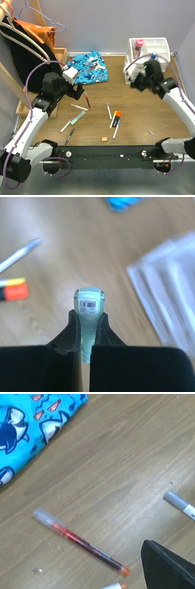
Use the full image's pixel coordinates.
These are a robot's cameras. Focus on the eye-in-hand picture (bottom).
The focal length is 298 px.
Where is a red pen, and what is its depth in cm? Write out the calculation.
Position in the image: (80, 542)
Endpoints: (35, 511), (128, 574)
Span in pixels = √((128 - 35)² + (574 - 511)²) = 112 px
True span ≈ 14.1 cm
Distance = focal length · true span / span in pixels = 298 · 14.1 / 112 = 37.5 cm
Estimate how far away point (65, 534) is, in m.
0.38
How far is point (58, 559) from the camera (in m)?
0.37
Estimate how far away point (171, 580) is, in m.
0.11
